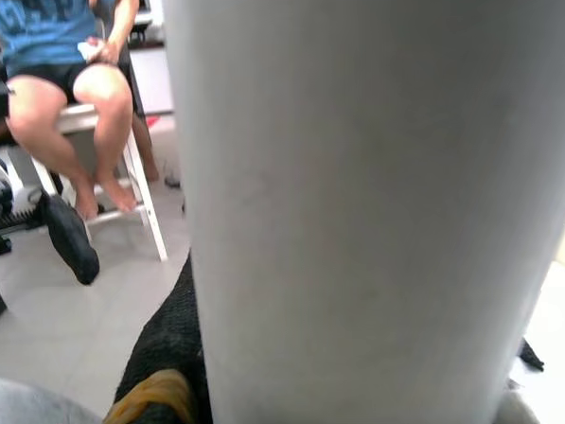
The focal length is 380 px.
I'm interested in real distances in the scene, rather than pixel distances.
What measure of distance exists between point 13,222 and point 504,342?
10.00 inches

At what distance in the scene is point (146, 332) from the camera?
7.0 cm

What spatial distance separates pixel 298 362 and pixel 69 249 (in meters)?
0.19

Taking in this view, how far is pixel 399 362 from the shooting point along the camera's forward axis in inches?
2.08

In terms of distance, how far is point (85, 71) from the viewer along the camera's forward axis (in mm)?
1096

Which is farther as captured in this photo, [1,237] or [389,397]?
[1,237]

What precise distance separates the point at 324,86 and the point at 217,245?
0.03 metres

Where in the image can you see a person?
(67, 69)

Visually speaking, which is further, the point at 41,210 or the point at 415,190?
the point at 41,210

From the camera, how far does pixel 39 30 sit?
109.0cm

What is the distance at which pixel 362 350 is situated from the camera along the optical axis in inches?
2.06

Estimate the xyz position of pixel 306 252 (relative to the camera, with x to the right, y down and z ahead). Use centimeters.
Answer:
(0.3, 0.5, 4.8)

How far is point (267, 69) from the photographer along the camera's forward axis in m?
0.04

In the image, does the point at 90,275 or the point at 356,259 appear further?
the point at 90,275

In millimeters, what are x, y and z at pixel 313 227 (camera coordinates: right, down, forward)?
(4, 2, 47)

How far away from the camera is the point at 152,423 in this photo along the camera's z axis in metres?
0.06

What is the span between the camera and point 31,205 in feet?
0.74
